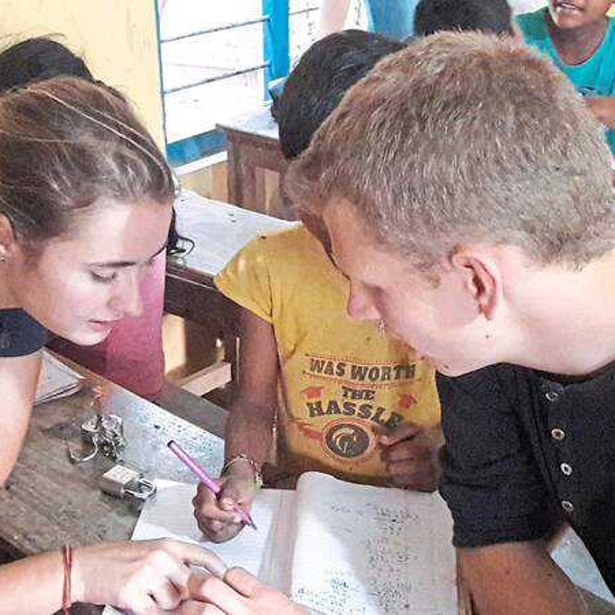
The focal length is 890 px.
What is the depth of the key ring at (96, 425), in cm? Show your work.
Endpoints: (95, 386), (95, 457)
Real size ≈ 10.5 cm
Apparent size = 457 - 386 = 71 px
Distance = focal length · real size / apparent size = 890 · 10.5 / 71 = 131.6 cm
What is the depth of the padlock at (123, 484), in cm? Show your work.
Endpoints: (102, 474), (152, 494)
Real size ≈ 7.3 cm
Apparent size = √((152 - 102)² + (494 - 474)²) = 54 px
Distance = focal length · real size / apparent size = 890 · 7.3 / 54 = 120.3 cm
